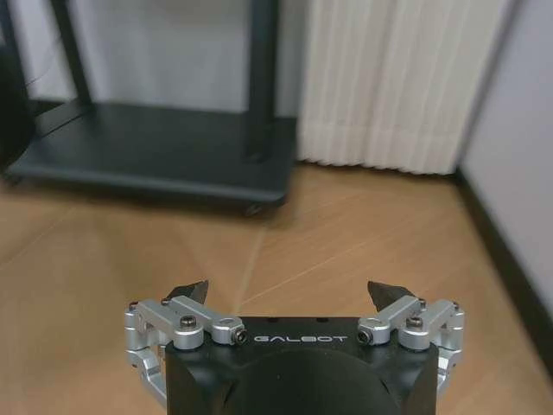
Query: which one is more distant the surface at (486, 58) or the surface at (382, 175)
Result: the surface at (382, 175)
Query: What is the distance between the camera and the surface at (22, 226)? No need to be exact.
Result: about 67 centimetres
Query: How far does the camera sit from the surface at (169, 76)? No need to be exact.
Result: about 95 centimetres
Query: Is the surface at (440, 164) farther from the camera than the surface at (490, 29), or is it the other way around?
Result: the surface at (440, 164)
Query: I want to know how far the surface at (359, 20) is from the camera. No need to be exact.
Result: about 68 centimetres
